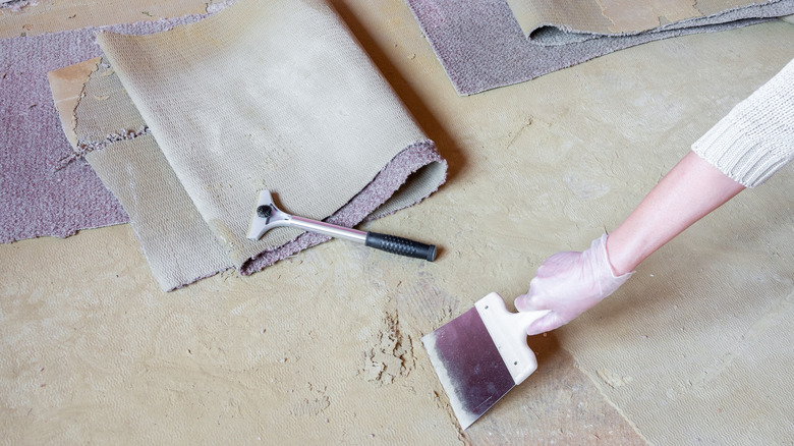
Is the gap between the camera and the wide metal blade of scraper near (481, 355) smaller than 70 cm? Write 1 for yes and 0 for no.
0
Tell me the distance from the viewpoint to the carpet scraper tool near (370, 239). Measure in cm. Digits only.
113.6
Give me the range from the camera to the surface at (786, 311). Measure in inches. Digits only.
45.0
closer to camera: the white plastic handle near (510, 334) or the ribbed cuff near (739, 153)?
ribbed cuff
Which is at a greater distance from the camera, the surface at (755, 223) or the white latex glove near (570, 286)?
surface at (755, 223)
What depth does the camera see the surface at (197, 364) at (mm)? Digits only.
1053
